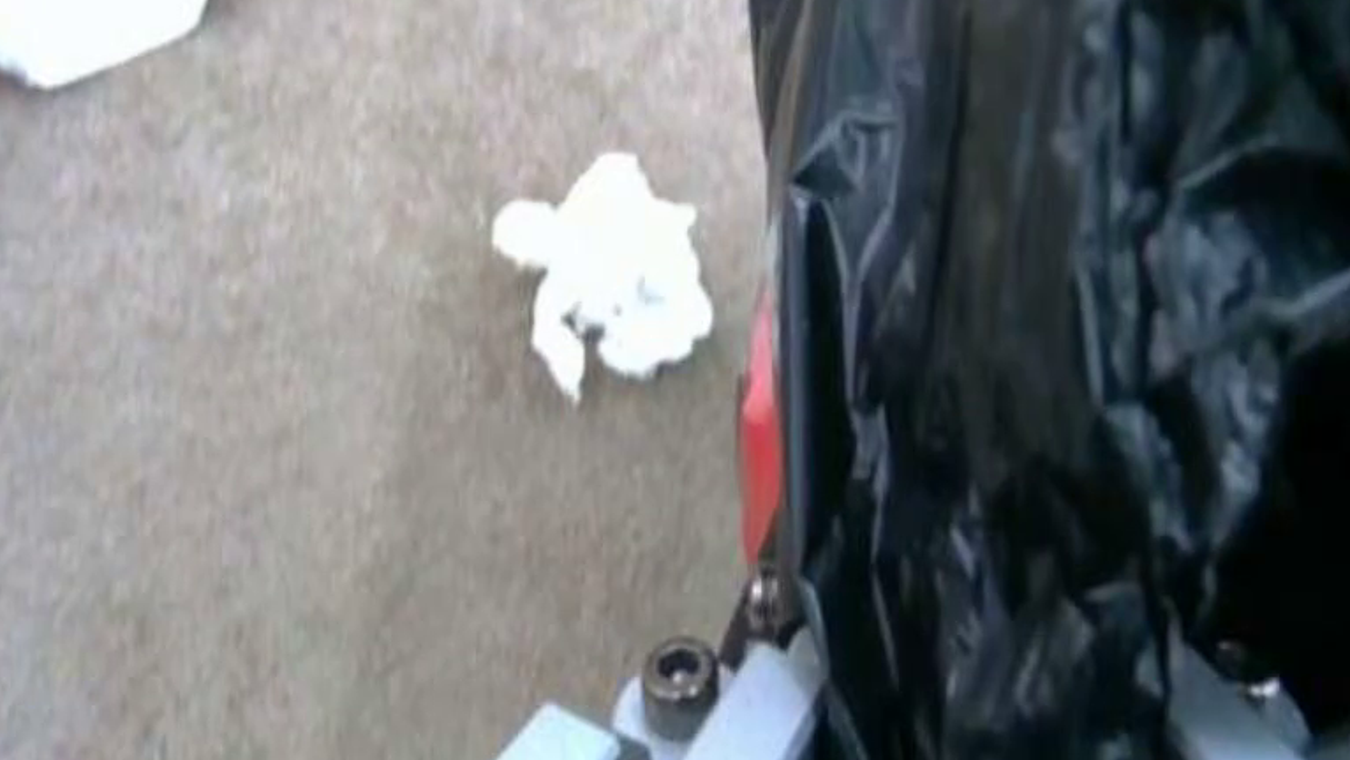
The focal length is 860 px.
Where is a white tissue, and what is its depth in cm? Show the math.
Pixel: (612, 268)
Opposite edges: (534, 300), (692, 239)
Apparent size = sqrt((692 - 534)^2 + (300 - 239)^2) = 169 px
Real size ≈ 7.0 cm
Distance = focal length * real size / apparent size = 860 * 7.0 / 169 = 35.6 cm
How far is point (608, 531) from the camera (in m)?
0.36
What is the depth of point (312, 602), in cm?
31.1
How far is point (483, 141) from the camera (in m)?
0.39
